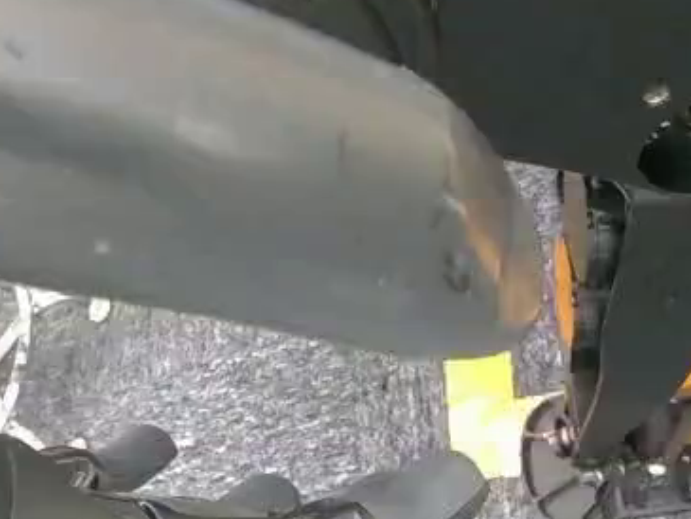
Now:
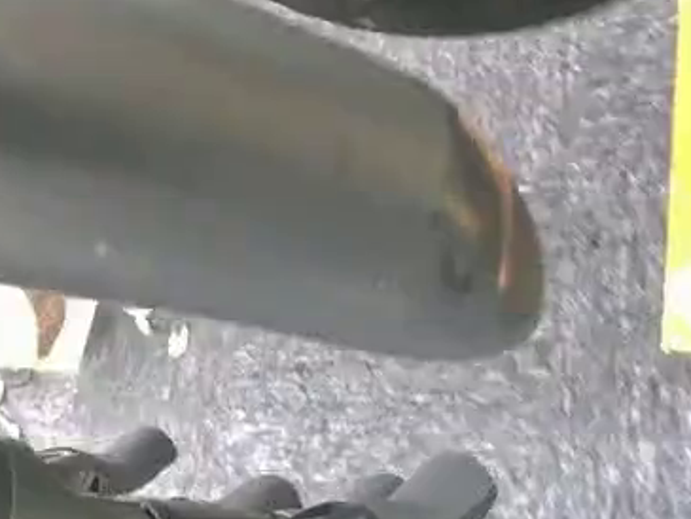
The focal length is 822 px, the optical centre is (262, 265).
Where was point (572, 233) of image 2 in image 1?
[364, 379]
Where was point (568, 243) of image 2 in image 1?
[361, 388]
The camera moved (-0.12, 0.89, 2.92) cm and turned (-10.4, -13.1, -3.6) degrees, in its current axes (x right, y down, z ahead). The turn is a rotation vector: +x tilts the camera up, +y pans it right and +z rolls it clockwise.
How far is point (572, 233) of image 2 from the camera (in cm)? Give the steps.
In image 1: (364, 379)
Lens distortion: small
Without the rotation = (364, 379) rotated by (10.4, 13.1, 3.6) degrees = (559, 243)
Disparity in x = 559 - 572 = -13 px
Pixels from centre = 559 - 262 = 297 px
Depth = (focal length * move right - pixels from centre * move ahead) / disparity = (822 * (-0.12) - 297 * 2.92) / (-13) = (-98.64 - 867.24) / (-13) = -965.88 / (-13) = 74.3 cm
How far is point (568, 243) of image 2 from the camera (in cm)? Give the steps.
In image 1: (361, 388)
Lens distortion: small
Without the rotation = (361, 388) rotated by (10.4, 13.1, 3.6) degrees = (555, 252)
Disparity in x = 555 - 568 = -13 px
Pixels from centre = 555 - 262 = 293 px
Depth = (focal length * move right - pixels from centre * move ahead) / disparity = (822 * (-0.12) - 293 * 2.92) / (-13) = (-98.64 - 855.56) / (-13) = -954.2 / (-13) = 73.4 cm
